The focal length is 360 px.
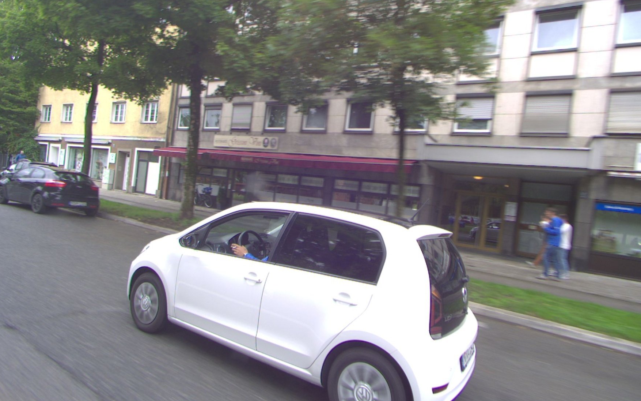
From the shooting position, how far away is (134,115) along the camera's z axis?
24.3 meters

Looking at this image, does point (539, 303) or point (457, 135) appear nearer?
point (539, 303)

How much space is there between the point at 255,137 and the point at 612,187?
14824mm

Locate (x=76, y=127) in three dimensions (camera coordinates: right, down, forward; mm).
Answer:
(-18638, -5395, 28267)

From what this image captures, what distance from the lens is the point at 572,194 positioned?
1334 cm

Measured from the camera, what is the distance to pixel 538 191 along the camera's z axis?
13949 millimetres

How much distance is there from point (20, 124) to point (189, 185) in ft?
94.5

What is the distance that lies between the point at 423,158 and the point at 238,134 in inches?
416

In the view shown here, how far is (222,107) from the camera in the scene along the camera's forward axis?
19.9 m

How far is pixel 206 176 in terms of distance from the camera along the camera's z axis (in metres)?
20.5

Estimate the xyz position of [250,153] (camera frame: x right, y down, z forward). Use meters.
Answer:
(-3.44, -2.23, 18.04)

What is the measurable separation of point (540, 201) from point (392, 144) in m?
6.16

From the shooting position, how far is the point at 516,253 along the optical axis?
46.6 feet

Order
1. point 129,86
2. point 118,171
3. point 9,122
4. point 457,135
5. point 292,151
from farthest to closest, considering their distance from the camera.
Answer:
1. point 9,122
2. point 118,171
3. point 292,151
4. point 129,86
5. point 457,135

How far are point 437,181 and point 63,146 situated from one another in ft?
95.9

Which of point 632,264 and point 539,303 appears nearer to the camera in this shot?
point 539,303

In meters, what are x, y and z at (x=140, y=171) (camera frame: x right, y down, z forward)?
(-11.83, -1.84, 24.12)

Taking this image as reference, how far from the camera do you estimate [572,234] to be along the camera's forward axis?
31.3 ft

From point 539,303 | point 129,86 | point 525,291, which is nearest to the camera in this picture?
point 539,303

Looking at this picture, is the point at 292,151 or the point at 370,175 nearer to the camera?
the point at 370,175

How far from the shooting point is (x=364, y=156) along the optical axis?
49.5 ft

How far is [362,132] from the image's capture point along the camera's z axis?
50.4 feet

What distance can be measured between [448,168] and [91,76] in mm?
16063
